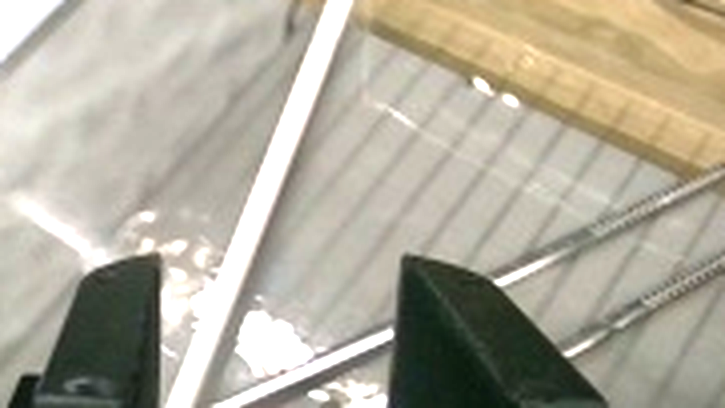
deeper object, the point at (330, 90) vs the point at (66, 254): the point at (330, 90)
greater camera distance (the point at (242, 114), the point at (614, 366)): the point at (242, 114)
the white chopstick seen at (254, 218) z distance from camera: 22.4 cm
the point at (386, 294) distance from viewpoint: 21.5 cm
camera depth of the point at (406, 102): 24.6 cm
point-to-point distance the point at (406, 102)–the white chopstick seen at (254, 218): 5.5 cm
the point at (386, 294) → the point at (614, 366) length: 5.3 cm
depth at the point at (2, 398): 20.0 cm
